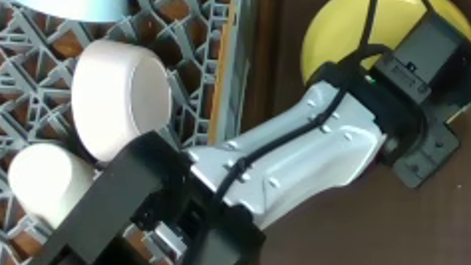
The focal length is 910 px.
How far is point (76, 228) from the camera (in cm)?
49.5
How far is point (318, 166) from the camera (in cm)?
57.5
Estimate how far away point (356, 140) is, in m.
0.614
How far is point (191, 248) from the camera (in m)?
0.477
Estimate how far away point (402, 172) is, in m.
0.832
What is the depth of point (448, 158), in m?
0.819
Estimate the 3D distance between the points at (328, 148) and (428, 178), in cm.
25.6
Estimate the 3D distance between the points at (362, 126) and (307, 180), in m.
0.077
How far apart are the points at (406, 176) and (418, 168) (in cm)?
1.3
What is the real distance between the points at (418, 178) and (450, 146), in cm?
4.1
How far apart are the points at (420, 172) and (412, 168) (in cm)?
0.8
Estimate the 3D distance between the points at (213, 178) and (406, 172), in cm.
35.5
